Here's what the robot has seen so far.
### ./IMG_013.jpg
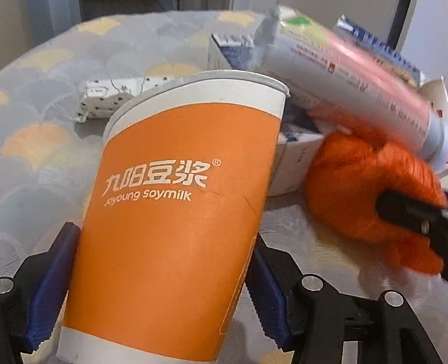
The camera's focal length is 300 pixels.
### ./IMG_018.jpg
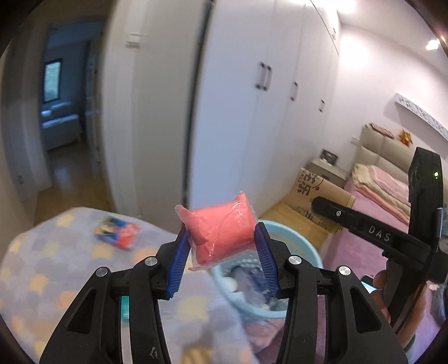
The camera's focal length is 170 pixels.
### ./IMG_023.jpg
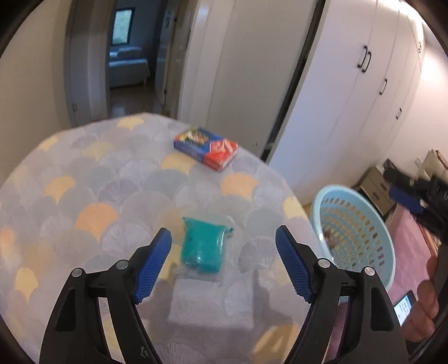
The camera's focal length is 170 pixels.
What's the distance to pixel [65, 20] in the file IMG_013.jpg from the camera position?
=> 178.5 cm
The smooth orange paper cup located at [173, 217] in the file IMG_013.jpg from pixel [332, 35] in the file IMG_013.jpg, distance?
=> 13.3 cm
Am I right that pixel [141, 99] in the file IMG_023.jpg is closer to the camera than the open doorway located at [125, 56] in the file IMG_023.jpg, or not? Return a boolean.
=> true
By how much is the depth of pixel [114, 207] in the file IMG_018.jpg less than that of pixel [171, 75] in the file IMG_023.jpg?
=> 60.2 cm
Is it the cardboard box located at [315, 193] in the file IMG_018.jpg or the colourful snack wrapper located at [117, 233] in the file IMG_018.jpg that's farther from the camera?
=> the colourful snack wrapper
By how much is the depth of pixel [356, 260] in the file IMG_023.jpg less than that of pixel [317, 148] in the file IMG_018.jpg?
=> 170.7 cm
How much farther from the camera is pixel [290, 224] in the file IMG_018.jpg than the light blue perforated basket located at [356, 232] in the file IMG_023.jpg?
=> 116.8 cm
